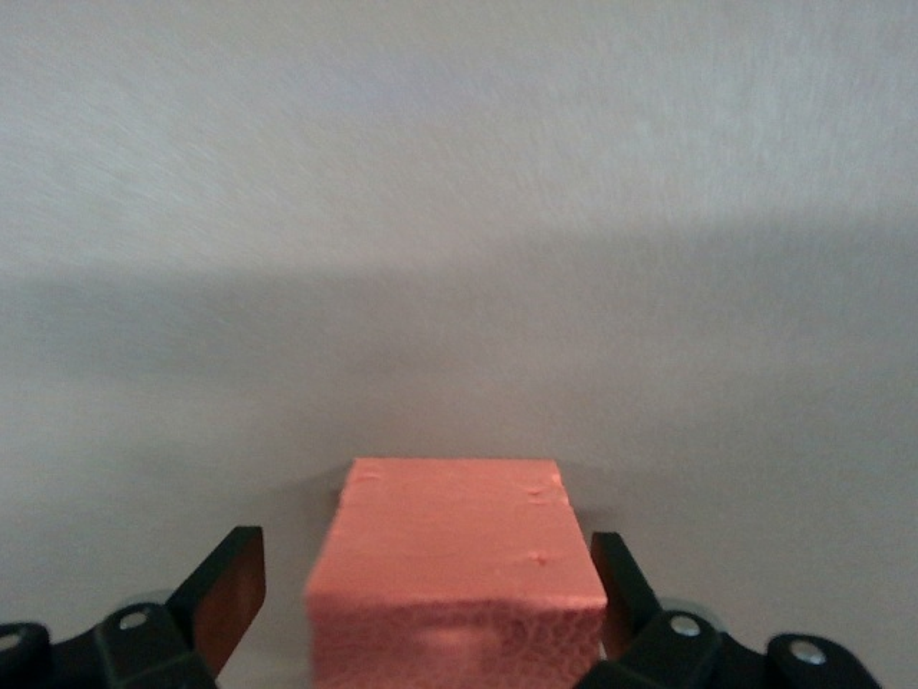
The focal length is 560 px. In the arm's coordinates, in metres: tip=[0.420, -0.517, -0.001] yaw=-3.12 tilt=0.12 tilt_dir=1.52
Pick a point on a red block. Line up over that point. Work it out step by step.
Red block: pixel (456, 567)
Spot straight below the gripper: (430, 545)
Offset right in the picture ≈ 0.010 m
Offset up in the picture ≈ 0.025 m, ignoring height (the point only appears below the landing spot because of the viewpoint)
Picture right, in the arm's axes = (cos(yaw), sin(yaw)) = (cos(-3.12), sin(-3.12)) = (-1.000, -0.022)
Picture up, in the arm's axes = (-sin(yaw), cos(yaw)) = (0.022, -1.000)
Move = offset right × picture right + offset up × picture up = 0.010 × (-1.000, -0.022) + 0.025 × (0.022, -1.000) = (-0.009, -0.025) m
New position = tip + move = (0.420, -0.517) + (-0.009, -0.025) = (0.411, -0.542) m
Length of the move = √((-0.009)² + (-0.025)²) = 0.027 m
Lined up already (within 0.02 m)? 0.027 ≥ 0.02, so no
